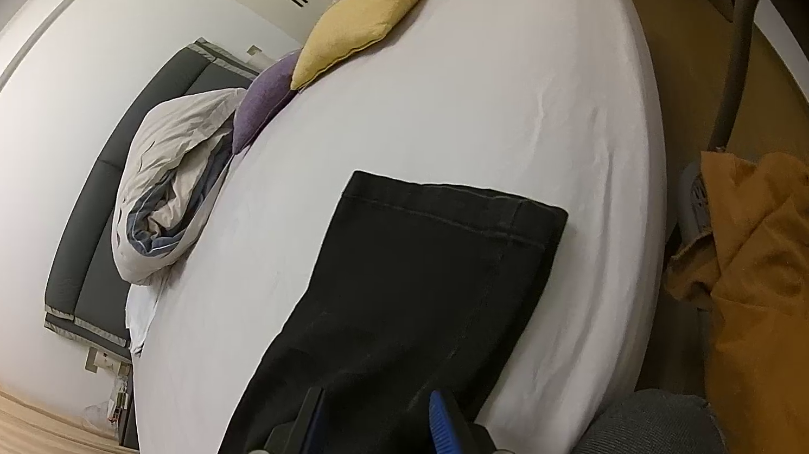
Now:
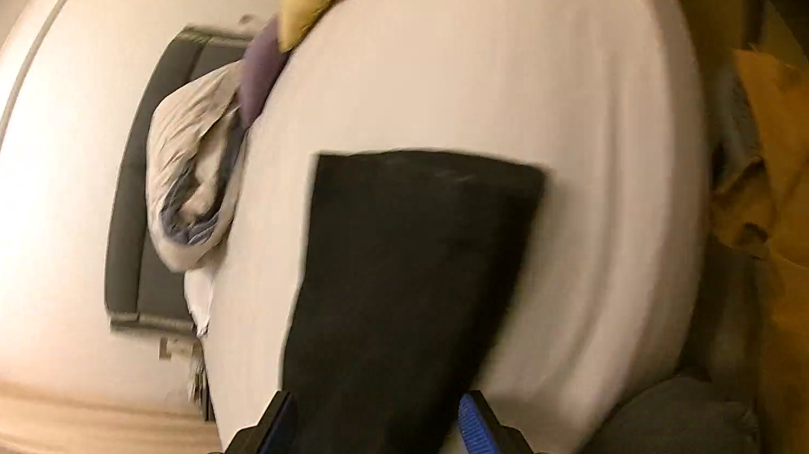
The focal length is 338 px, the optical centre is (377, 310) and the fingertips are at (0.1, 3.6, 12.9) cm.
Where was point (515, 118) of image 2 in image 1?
[542, 177]
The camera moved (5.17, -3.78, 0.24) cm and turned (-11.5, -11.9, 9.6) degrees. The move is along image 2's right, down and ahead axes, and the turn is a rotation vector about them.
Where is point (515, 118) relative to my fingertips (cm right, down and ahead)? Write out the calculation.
Same point in image 1: (542, 177)
Lens distortion: large, but it has little effect on this depth
Corrected for the turn = (542, 177) rotated by (11.5, 11.9, -9.6) degrees = (631, 22)
Shift in x = 631 - 515 = 116 px
Pixels from centre = 631 - 377 = 254 px
Depth = (focal length · move right - pixels from centre · move ahead) / shift = (338 · 5.17 - 254 · 0.24) / 116 = (1747.46 - 60.96) / 116 = 1686.5 / 116 = 14.5 cm
Right of the camera ≈ 7.2 cm
Down from the camera ≈ -10.0 cm
From the fingertips = (right, down, depth) - fingertips = (7.2, -10.0, 14.5) - (0.1, 3.6, 12.9) = (7.1, -13.6, 1.6) cm
Between the fingers? no
